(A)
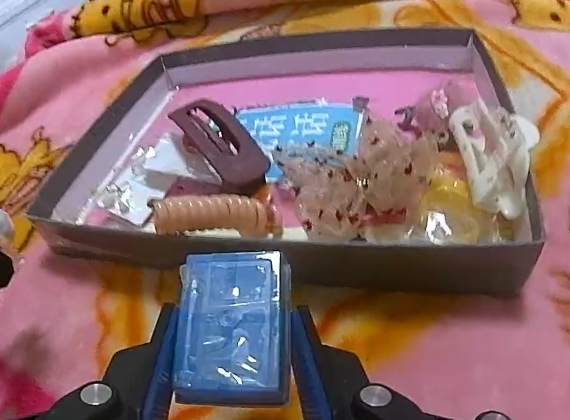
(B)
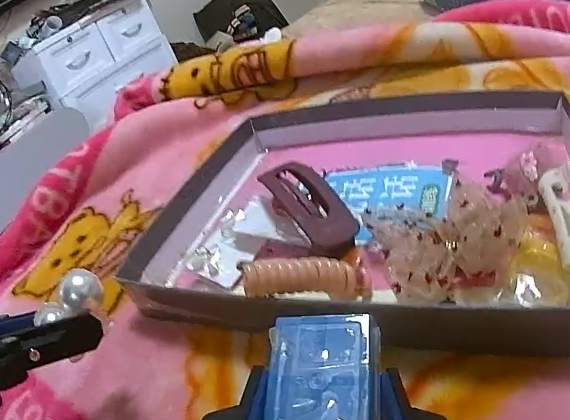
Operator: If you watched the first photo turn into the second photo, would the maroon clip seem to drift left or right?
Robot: Right
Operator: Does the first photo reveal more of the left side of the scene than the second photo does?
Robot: No
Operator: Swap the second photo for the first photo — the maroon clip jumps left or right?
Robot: Left
